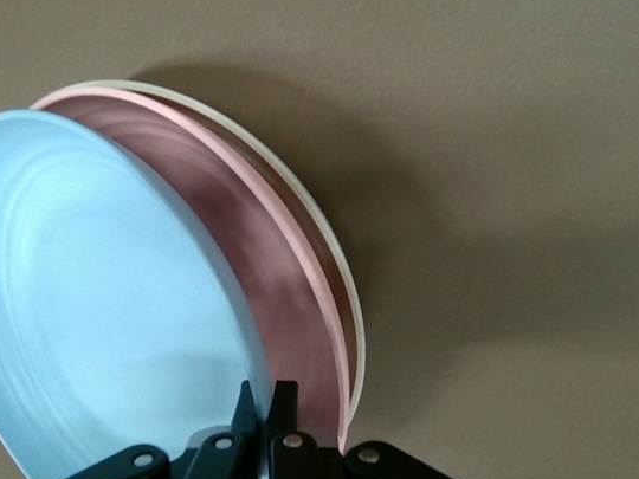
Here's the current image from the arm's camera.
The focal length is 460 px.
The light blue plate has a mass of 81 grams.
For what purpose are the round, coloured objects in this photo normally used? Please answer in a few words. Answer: Serving or holding food
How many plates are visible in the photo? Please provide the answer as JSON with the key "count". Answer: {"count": 3}
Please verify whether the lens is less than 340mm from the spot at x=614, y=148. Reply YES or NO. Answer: YES.
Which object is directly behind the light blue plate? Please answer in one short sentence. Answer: The pink plate is directly behind the light blue plate.
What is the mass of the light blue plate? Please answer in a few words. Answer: 81 grams
